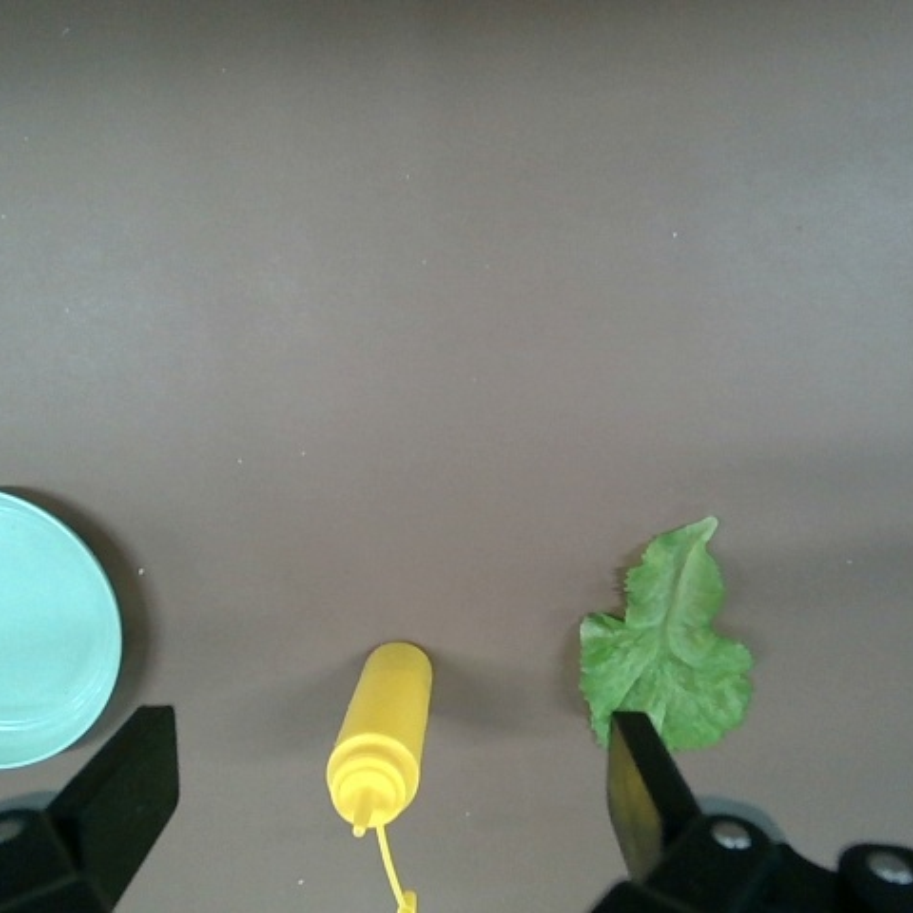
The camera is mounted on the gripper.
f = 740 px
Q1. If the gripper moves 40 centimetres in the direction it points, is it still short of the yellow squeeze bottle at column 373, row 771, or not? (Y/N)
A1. N

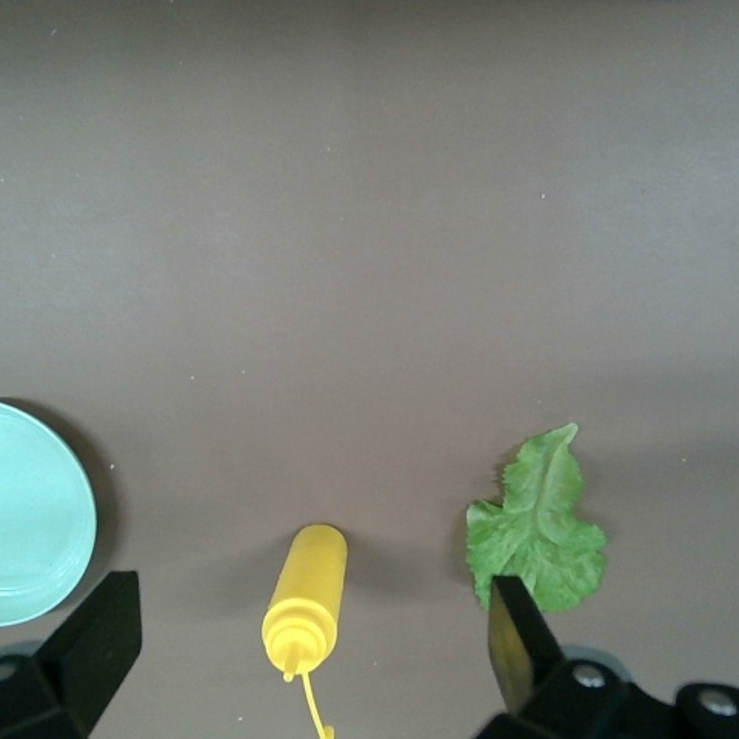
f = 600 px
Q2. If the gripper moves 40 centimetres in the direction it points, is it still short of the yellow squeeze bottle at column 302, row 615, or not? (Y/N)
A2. N

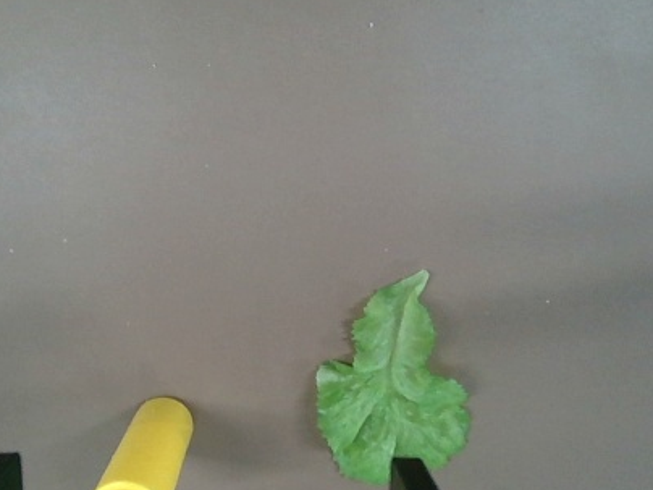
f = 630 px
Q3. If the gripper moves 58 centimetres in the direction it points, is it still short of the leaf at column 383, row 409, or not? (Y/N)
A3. N

